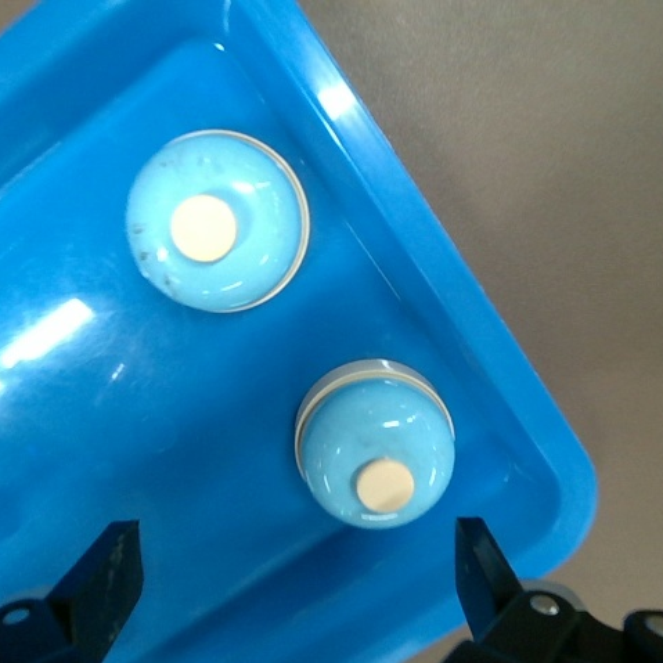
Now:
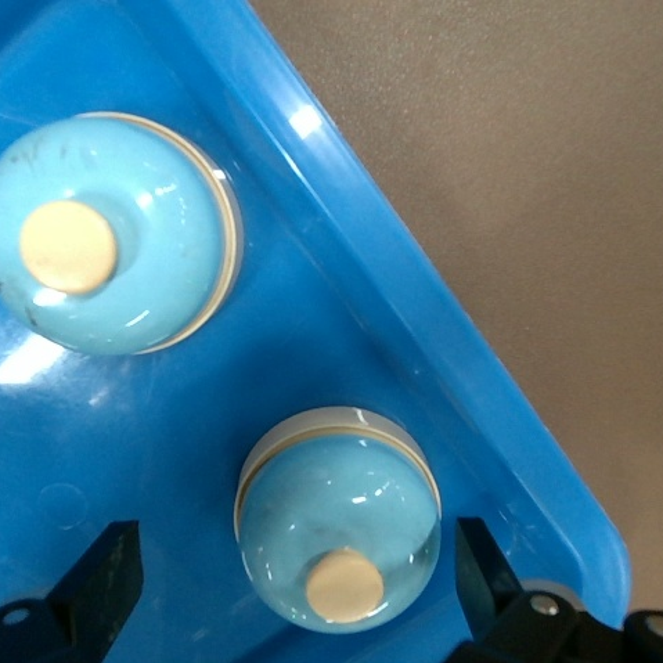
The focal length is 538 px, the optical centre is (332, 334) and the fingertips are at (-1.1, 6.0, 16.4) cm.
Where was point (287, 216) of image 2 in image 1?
[345, 211]
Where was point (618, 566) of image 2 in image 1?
[590, 494]
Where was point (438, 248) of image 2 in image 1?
[458, 239]
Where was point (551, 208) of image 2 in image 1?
[545, 210]
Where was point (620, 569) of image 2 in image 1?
[592, 496]
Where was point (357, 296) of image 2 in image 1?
[398, 274]
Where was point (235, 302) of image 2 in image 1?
[302, 275]
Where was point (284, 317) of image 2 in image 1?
[338, 288]
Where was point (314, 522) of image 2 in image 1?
[361, 439]
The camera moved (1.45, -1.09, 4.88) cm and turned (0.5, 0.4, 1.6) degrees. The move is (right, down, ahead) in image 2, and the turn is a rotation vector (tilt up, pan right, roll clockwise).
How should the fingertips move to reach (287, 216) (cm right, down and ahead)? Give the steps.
Match in image 1: (345, 211)
Lens distortion: small
Corrected for the turn = (345, 211) rotated by (-0.5, -0.4, -1.6) degrees = (338, 216)
Parallax in x = 338 - 287 = 51 px
Pixels from centre = 338 - 332 = 6 px
Depth = (focal length * move right - pixels from centre * move ahead) / parallax = (538 * 1.45 - 6 * 4.88) / 51 = (780.1 - 29.28) / 51 = 750.82 / 51 = 14.7 cm
Right of the camera = (x - centre x) * depth / focal length = (287 - 332) * 14.7 / 538 = -1.2 cm
Down from the camera = (y - centre y) * depth / focal length = (216 - 334) * 14.7 / 538 = -3.2 cm
Offset = (right, down, depth) - fingertips = (-1.2, -3.2, 14.7) - (-1.1, 6.0, 16.4) = (-0.1, -9.2, -1.7) cm
Between the fingers? no
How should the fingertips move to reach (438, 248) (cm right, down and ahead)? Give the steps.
Match in image 1: (458, 239)
Lens distortion: small
Corrected for the turn = (458, 239) rotated by (-0.5, -0.4, -1.6) degrees = (451, 241)
Parallax in x = 451 - 438 = 13 px
Pixels from centre = 451 - 332 = 119 px
Depth = (focal length * move right - pixels from centre * move ahead) / parallax = (538 * 1.45 - 119 * 4.88) / 13 = (780.1 - 580.72) / 13 = 199.38 / 13 = 15.3 cm
Right of the camera = (x - centre x) * depth / focal length = (438 - 332) * 15.3 / 538 = 3.0 cm
Down from the camera = (y - centre y) * depth / focal length = (248 - 334) * 15.3 / 538 = -2.4 cm
Offset = (right, down, depth) - fingertips = (3.0, -2.4, 15.3) - (-1.1, 6.0, 16.4) = (4.1, -8.4, -1.1) cm
Between the fingers? no
